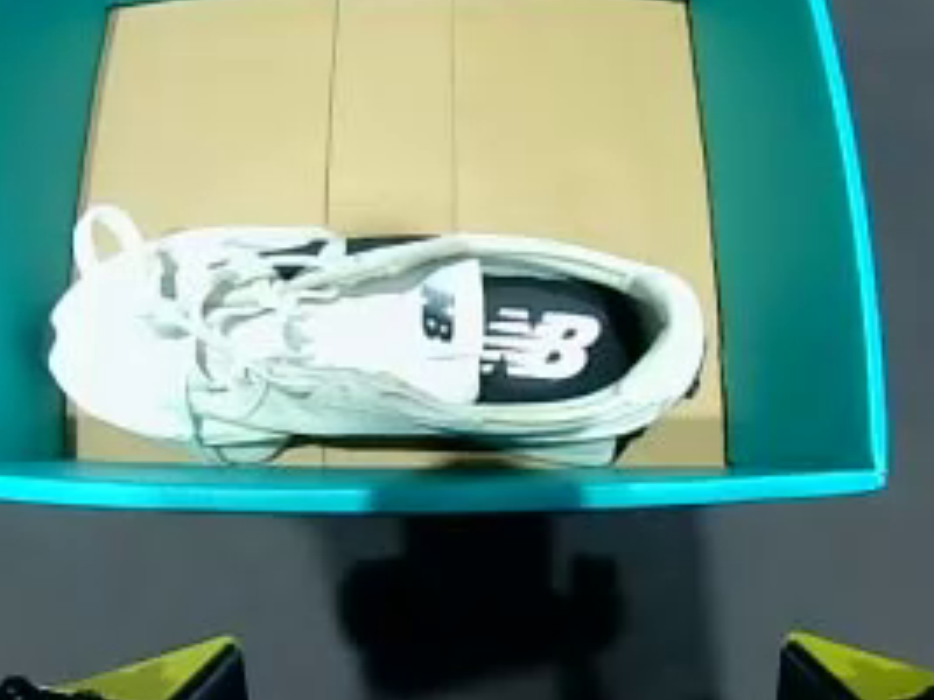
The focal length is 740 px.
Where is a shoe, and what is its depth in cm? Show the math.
Pixel: (222, 341)
Edge pixels: (369, 441), (384, 242)
Apparent size = sqrt((384 - 369)^2 + (441 - 242)^2) = 200 px
Real size ≈ 7.4 cm
Distance = focal length * real size / apparent size = 740 * 7.4 / 200 = 27.4 cm
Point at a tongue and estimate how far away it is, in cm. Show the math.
Pixel: (414, 334)
Edge pixels: (302, 330), (480, 330)
Apparent size = 480 - 302 = 178 px
Real size ≈ 6.7 cm
Distance = focal length * real size / apparent size = 740 * 6.7 / 178 = 27.9 cm
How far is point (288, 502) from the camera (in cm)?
22.2
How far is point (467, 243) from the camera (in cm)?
28.2
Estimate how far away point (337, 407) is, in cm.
26.5
